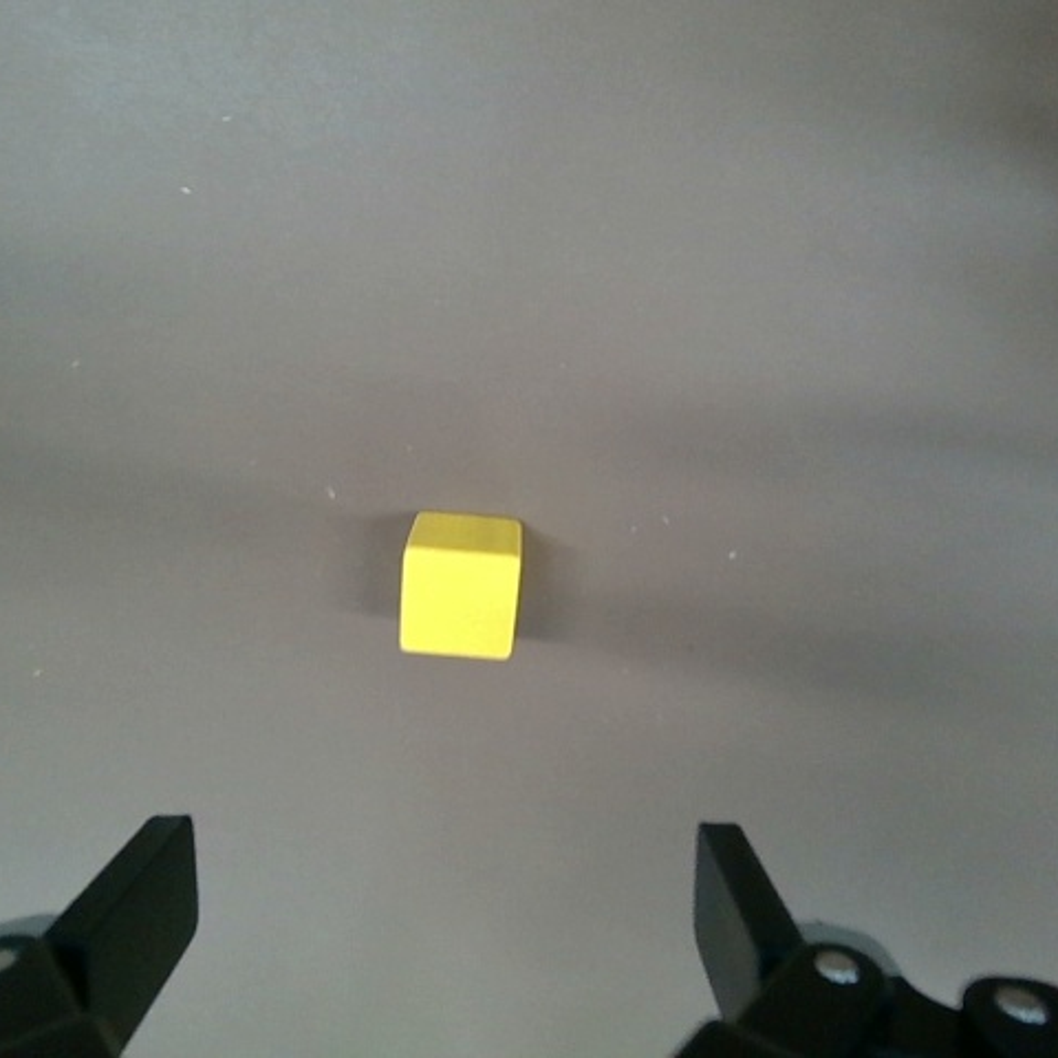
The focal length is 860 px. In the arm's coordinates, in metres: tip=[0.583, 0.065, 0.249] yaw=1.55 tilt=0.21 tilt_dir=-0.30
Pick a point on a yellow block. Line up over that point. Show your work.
Yellow block: at (463, 560)
Spot straight below the gripper: (512, 491)
Gap right in the picture ≈ -0.019 m
Gap up in the picture ≈ -0.017 m
Picture right, in the arm's axes = (cos(yaw), sin(yaw)) = (cos(1.55), sin(1.55)) = (0.021, 1.000)
Picture up, in the arm's axes = (-sin(yaw), cos(yaw)) = (-1.000, 0.021)
Move = gap right · picture right + gap up · picture up = -0.019 · (0.021, 1.000) + (-0.017) · (-1.000, 0.021) = (0.017, -0.019) m
New position = tip + move = (0.583, 0.065) + (0.017, -0.019) = (0.600, 0.046) m
Length of the move = √(0.017² + (-0.019)²) = 0.025 m
Already lined up (within 0.02 m)? 0.025 ≥ 0.02, so no
